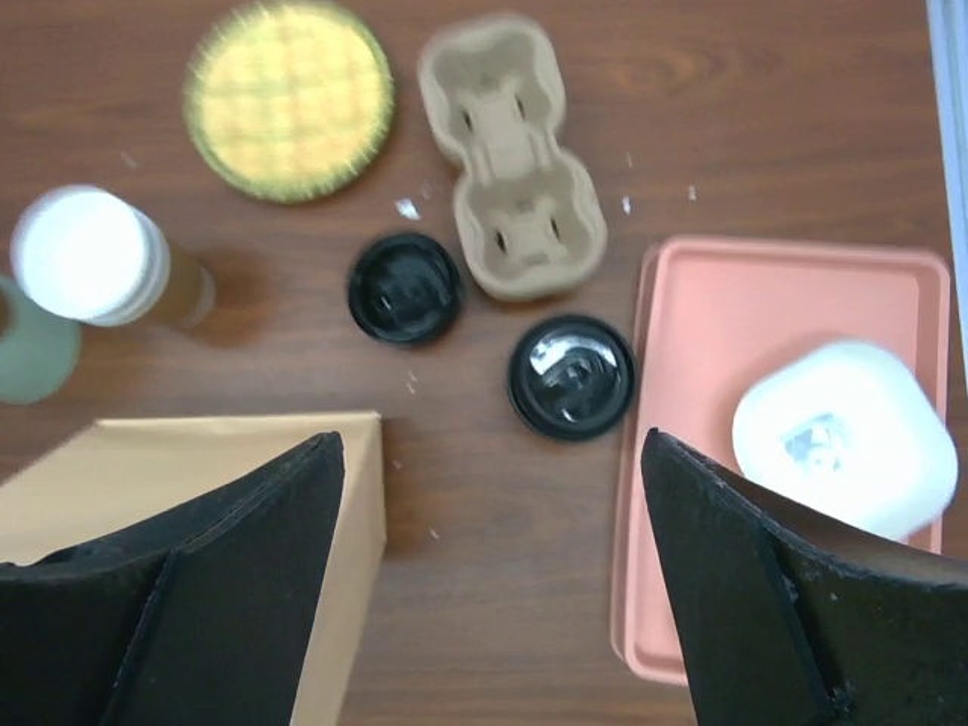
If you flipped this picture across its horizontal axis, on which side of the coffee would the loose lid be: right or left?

left

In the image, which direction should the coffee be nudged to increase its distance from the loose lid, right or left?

right

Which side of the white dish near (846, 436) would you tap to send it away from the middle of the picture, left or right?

left

